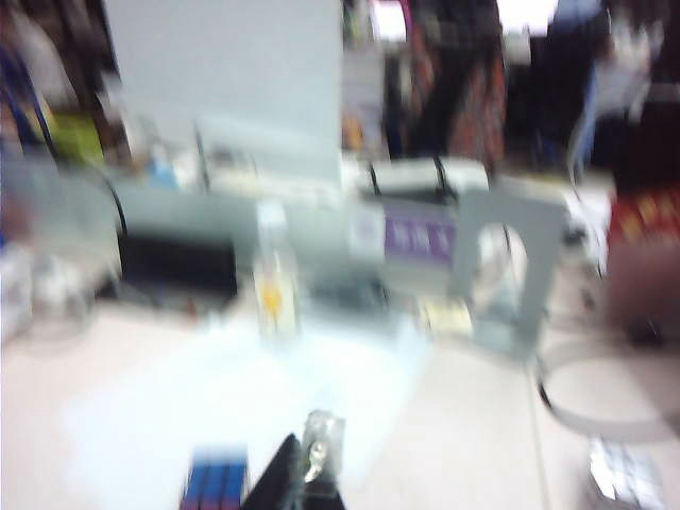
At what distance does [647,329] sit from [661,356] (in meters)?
0.045

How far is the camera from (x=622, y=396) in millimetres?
665

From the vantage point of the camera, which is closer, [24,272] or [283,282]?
[283,282]

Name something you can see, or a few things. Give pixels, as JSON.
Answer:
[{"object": "cube", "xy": [217, 481]}]

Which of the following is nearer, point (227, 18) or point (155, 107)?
point (227, 18)

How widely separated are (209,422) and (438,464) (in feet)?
0.936

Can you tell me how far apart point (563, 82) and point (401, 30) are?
1555 mm

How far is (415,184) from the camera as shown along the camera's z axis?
3.708 ft

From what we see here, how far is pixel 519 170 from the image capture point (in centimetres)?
389.7

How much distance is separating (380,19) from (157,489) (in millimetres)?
4515

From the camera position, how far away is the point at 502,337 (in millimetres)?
766

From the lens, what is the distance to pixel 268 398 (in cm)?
64.8

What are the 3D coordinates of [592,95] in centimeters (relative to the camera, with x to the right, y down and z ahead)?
(177.0, -113.9, 349.2)

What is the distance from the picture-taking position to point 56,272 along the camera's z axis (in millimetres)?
829

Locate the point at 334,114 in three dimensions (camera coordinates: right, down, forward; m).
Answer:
(-0.021, -0.246, 0.856)

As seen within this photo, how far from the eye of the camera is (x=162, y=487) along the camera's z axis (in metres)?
0.533

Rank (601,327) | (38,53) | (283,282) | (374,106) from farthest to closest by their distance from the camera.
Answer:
(374,106), (38,53), (601,327), (283,282)

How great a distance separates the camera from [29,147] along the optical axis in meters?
1.105
